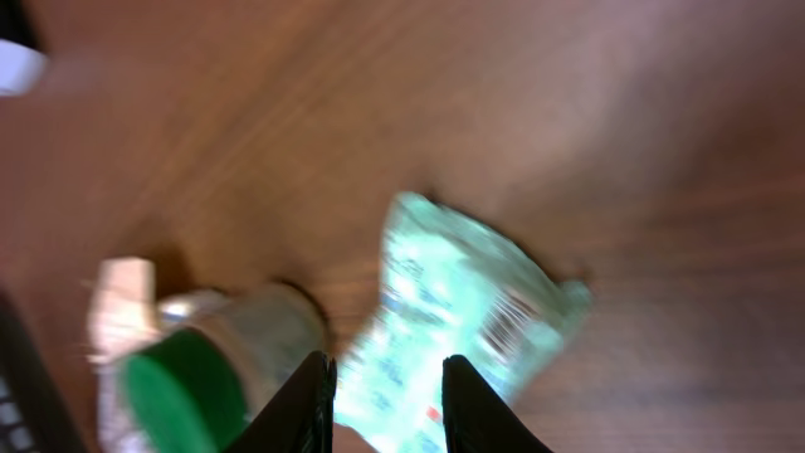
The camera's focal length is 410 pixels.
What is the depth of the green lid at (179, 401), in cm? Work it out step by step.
True span: about 4.4 cm
Edges: (139, 423), (234, 372)
Span in pixels = sqrt((234 - 139)^2 + (423 - 372)^2) = 108 px
Depth = focal length * true span / span in pixels = 410 * 4.4 / 108 = 16.7 cm
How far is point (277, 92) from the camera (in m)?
0.192
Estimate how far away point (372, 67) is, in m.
0.164
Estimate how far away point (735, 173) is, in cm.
11.7
